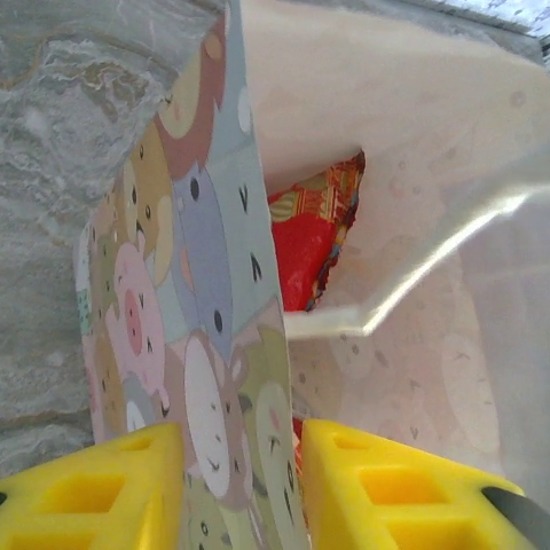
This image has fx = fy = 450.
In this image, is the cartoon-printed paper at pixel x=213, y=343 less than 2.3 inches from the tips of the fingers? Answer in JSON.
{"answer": true}

